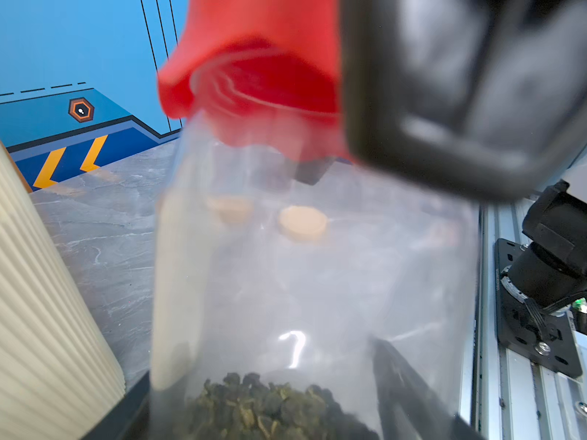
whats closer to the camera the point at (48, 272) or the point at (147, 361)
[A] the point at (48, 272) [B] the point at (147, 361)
A
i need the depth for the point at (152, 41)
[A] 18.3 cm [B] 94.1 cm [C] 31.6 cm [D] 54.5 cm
D
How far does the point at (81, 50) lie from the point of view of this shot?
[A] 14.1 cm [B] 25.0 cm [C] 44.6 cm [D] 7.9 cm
C
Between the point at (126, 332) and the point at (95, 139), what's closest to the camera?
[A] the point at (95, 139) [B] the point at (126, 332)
B
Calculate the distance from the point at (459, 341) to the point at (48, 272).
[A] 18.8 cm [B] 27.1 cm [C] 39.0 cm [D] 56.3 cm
C
